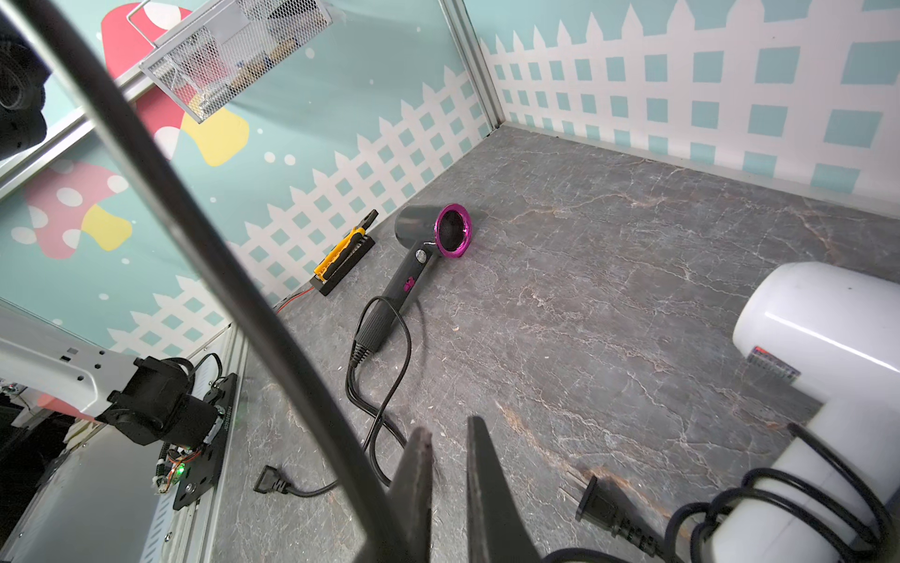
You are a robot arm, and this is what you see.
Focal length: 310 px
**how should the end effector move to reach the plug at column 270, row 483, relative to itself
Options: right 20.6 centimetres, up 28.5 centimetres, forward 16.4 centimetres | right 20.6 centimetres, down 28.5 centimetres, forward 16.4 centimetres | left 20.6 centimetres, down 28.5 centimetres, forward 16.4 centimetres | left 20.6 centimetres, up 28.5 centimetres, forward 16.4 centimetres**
left 20.6 centimetres, down 28.5 centimetres, forward 16.4 centimetres

